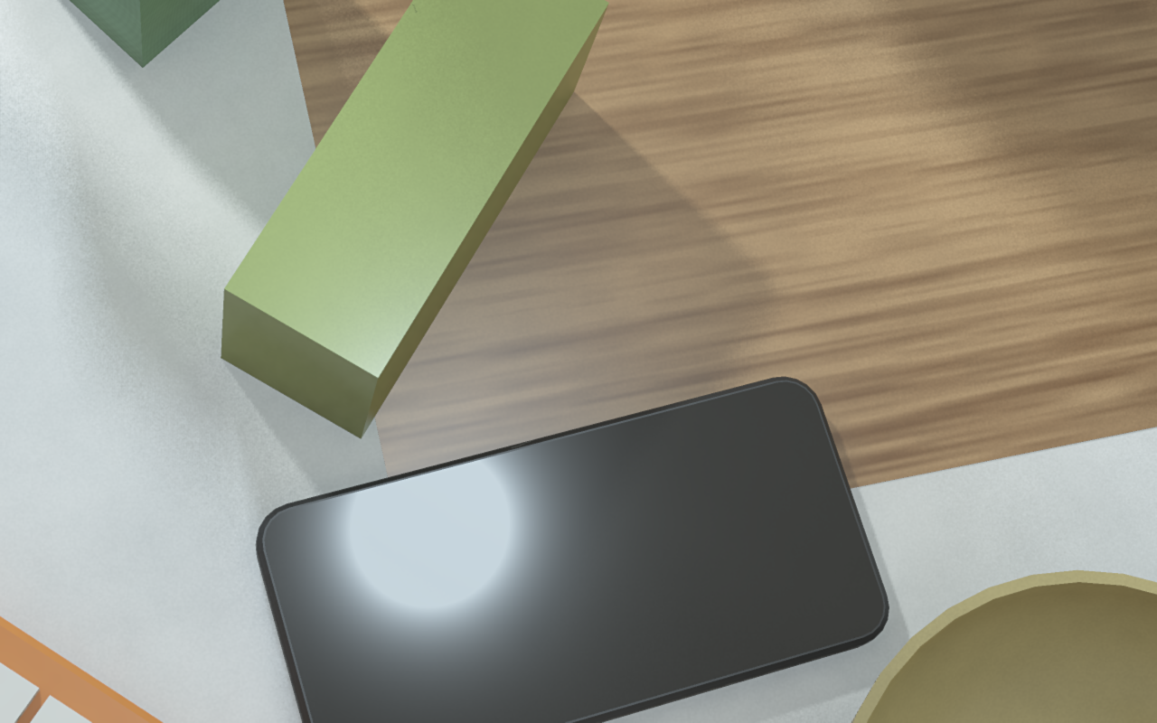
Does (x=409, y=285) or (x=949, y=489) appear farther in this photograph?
(x=949, y=489)

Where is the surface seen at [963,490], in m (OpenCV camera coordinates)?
(0.102, 0.034, 0.597)

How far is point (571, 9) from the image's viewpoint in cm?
56.0

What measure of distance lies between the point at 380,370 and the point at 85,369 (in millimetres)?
90

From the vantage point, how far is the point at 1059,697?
577 millimetres

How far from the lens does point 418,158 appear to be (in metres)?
0.54

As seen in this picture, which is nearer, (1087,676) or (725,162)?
(1087,676)

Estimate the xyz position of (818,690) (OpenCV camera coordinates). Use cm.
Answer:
(6.1, 8.4, 57.4)

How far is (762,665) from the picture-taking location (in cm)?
56.5

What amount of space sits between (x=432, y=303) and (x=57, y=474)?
10.3 cm

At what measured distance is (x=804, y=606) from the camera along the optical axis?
22.50 inches

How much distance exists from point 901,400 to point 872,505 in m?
0.03

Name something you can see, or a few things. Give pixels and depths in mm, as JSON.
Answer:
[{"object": "block", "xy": [401, 198], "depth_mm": 537}]

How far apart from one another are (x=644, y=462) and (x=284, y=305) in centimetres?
10.7

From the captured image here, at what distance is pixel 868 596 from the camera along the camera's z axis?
575mm

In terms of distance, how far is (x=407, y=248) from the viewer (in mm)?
534

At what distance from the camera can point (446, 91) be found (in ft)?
1.80
